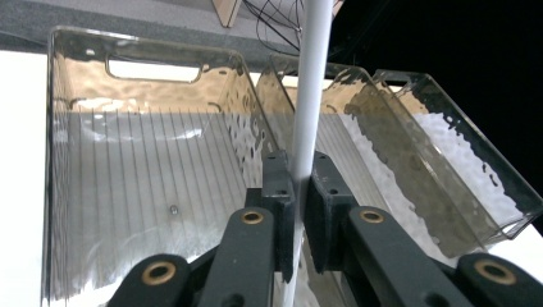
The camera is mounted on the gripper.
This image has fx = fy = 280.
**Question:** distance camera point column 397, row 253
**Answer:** The estimated depth of point column 397, row 253 from the camera is 57 mm.

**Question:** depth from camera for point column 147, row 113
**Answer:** The distance between the camera and point column 147, row 113 comes out to 285 mm.

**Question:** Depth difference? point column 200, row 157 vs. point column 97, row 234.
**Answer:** The depth of point column 200, row 157 exceeds that of point column 97, row 234 by 75 mm.

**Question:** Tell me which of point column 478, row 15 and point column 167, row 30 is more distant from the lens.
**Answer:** Of point column 478, row 15 and point column 167, row 30, the camera is farther from point column 167, row 30.

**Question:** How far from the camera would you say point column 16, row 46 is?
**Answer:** Seen from the camera, point column 16, row 46 lies at a depth of 1042 mm.

